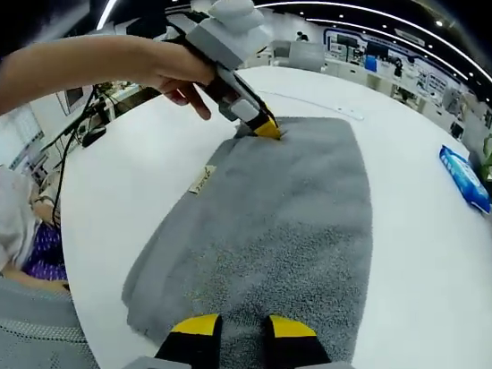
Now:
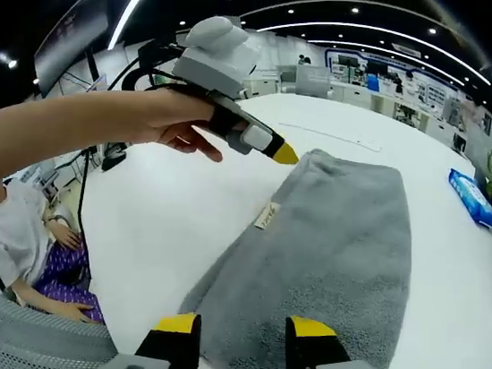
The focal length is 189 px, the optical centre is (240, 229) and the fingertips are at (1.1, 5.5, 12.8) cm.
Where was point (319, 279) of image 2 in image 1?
[261, 240]
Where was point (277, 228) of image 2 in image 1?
[212, 190]
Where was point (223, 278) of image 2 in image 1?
[160, 248]
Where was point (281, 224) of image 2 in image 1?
[216, 185]
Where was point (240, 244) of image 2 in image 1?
[176, 210]
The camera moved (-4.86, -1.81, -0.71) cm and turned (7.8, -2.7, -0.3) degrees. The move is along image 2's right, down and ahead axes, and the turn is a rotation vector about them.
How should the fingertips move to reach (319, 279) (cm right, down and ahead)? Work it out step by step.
Same point in image 1: (261, 240)
Lens distortion: too large to triangulate
Estimated depth ≈ 15.3 cm
Right of the camera ≈ 7.0 cm
Down from the camera ≈ 4.5 cm
Offset = (right, down, depth) − fingertips = (7.0, 4.5, 15.3) − (1.1, 5.5, 12.8) = (5.9, -1.0, 2.5) cm
Between the fingers? no
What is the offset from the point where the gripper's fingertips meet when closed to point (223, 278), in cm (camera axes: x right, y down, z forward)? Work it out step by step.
Same point in image 1: (160, 248)
Lens distortion: small
Without the rotation = (160, 248) rotated by (-7.8, 2.7, 0.3) degrees = (168, 274)
Disparity in x = 168 − 223 = -55 px
Pixels from centre = 168 − 240 = -72 px
Depth = (focal length × move right − pixels from centre × move ahead) / disparity = (189 × (-4.86) − (-72) × (-0.71)) / (-55) = (-918.54 − 51.12) / (-55) = -969.66 / (-55) = 17.6 cm
Right of the camera = (x − centre x) × depth / focal length = (223 − 240) × 17.6 / 189 = -1.6 cm
Down from the camera = (y − centre y) × depth / focal length = (278 − 229) × 17.6 / 189 = 4.6 cm
Offset = (right, down, depth) − fingertips = (-1.6, 4.6, 17.6) − (1.1, 5.5, 12.8) = (-2.7, -0.9, 4.8) cm
Between the fingers? no
